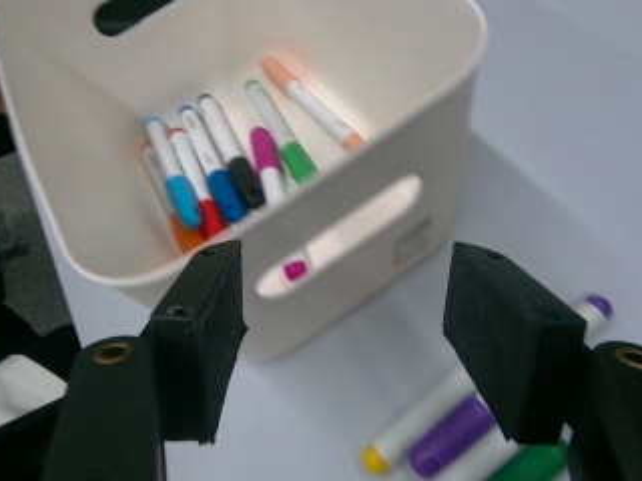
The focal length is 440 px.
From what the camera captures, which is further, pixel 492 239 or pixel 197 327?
pixel 492 239

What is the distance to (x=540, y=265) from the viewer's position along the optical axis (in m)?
0.27

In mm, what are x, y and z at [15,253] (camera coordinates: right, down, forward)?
(-924, 40, 1269)

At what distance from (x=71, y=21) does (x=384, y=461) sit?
33.8cm

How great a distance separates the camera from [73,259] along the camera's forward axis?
0.14 metres

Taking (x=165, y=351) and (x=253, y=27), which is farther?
(x=253, y=27)

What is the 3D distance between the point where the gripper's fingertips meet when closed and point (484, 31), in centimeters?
10.8

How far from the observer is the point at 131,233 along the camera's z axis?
9.04 inches

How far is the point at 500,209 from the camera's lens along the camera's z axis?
28.7cm

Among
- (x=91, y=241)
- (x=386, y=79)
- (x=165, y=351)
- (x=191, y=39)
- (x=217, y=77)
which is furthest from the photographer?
(x=217, y=77)

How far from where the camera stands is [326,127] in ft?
1.07

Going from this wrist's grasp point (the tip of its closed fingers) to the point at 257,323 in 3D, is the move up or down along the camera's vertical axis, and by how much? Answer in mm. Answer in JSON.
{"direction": "down", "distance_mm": 33}

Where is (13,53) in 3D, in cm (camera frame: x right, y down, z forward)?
(-17.8, -10.9, 24.3)

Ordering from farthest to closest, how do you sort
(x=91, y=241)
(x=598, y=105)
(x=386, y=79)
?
(x=598, y=105) → (x=386, y=79) → (x=91, y=241)

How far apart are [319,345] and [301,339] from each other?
0.01 meters

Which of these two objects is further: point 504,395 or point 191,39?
point 191,39

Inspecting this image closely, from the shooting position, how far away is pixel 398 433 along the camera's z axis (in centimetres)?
22.5

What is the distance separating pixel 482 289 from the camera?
87 mm

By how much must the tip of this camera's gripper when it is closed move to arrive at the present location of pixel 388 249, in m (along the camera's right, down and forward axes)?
(0.029, -0.002, 0.109)

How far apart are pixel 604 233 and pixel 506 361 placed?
0.767 ft

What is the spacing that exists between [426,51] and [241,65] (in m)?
0.21

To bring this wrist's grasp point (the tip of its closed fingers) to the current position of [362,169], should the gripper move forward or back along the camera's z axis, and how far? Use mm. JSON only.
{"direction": "forward", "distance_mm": 40}

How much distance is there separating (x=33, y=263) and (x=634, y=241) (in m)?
1.42

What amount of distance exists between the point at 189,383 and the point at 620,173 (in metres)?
0.31

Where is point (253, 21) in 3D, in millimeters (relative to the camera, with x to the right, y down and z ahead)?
(-55, -179, 352)

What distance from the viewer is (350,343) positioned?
0.26 metres

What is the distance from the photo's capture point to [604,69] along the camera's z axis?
1.066 ft
